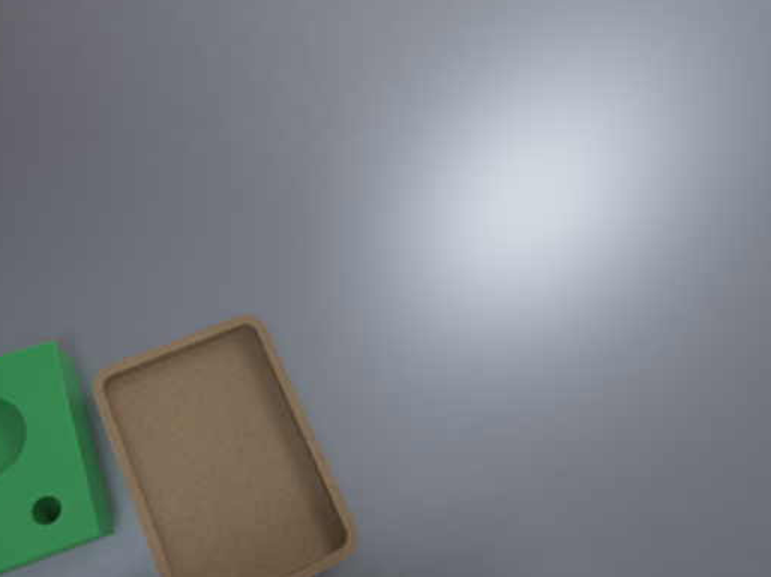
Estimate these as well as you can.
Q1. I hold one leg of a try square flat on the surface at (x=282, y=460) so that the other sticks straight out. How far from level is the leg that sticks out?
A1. 90°.

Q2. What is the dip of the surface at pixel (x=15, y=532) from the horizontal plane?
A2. 0°.

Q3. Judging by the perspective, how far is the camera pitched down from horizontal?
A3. 64°.

